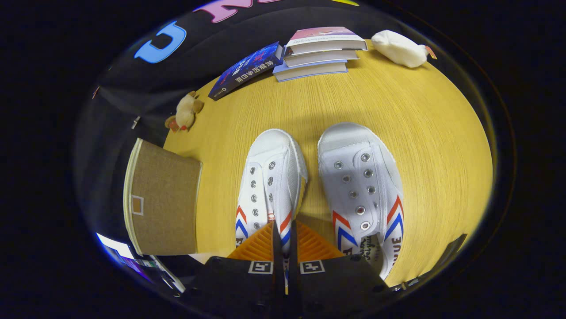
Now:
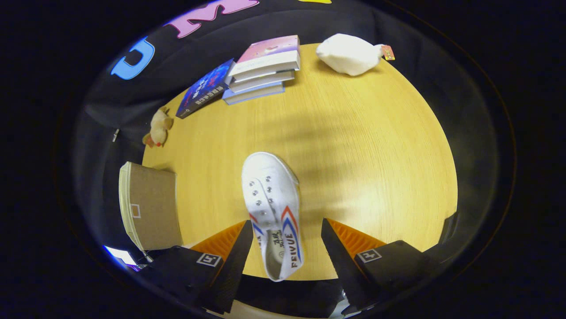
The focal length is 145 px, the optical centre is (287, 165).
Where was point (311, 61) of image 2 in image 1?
[368, 49]
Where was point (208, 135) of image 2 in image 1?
[252, 114]
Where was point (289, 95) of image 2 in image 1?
[355, 75]
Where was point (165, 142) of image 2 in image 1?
[191, 127]
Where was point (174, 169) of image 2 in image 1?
[200, 158]
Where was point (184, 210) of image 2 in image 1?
[205, 209]
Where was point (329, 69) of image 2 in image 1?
[385, 59]
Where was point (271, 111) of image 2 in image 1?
[339, 88]
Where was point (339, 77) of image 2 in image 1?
[398, 67]
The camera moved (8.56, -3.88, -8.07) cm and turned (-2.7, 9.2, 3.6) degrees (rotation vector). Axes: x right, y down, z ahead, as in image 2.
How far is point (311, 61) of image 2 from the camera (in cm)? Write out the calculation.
In image 1: (368, 49)
Lens distortion: too large to triangulate
Estimated depth ≈ 32.6 cm
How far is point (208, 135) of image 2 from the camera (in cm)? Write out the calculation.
In image 1: (252, 114)
Lens distortion: too large to triangulate
Estimated depth ≈ 35.2 cm
